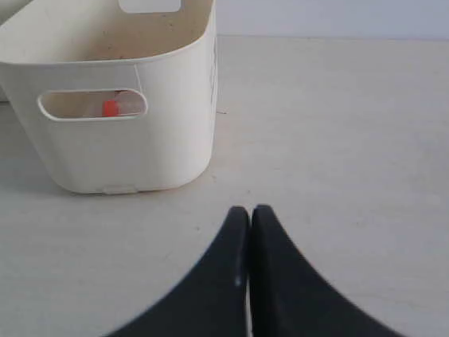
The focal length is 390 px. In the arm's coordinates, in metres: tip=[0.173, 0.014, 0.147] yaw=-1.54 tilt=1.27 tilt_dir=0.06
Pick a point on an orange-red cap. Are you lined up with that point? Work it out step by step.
Orange-red cap: pixel (110, 108)
Going straight down, the gripper lands: below the picture
Gap right in the picture ~ -0.180 m
Gap up in the picture ~ 0.315 m
Picture right, in the arm's axes = (cos(yaw), sin(yaw)) = (cos(-1.54), sin(-1.54)) = (0.031, -1.000)
Picture up, in the arm's axes = (-sin(yaw), cos(yaw)) = (1.000, 0.031)
Move = gap right * picture right + gap up * picture up = -0.180 * (0.031, -1.000) + 0.315 * (1.000, 0.031) = (0.309, 0.190) m
New position = tip + move = (0.173, 0.014) + (0.309, 0.190) = (0.482, 0.204) m
Length of the move = sqrt(0.309**2 + 0.190**2) = 0.363 m
Lined up (within 0.02 m)? 0.363 >= 0.02, so no
